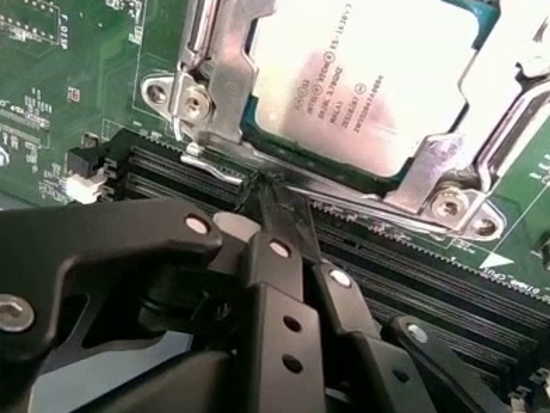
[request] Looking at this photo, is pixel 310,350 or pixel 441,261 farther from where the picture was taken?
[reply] pixel 441,261
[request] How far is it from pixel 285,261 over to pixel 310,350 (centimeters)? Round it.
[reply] 3 cm
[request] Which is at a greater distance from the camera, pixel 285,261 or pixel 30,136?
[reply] pixel 30,136
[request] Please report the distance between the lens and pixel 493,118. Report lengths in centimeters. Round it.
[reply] 13 cm
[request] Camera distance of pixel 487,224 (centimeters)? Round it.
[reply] 15 cm
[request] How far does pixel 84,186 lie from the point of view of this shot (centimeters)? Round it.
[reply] 16 cm
